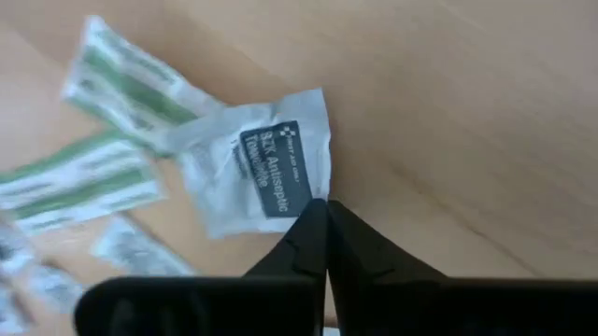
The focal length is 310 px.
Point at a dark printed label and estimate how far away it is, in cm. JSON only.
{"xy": [273, 148], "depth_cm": 10.5}
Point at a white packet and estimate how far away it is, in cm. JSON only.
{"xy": [252, 150], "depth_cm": 10.7}
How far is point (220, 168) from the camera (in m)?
0.11
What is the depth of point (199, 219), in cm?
12.6
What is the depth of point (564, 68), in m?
0.08
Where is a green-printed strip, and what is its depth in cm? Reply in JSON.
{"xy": [171, 112], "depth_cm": 11.1}
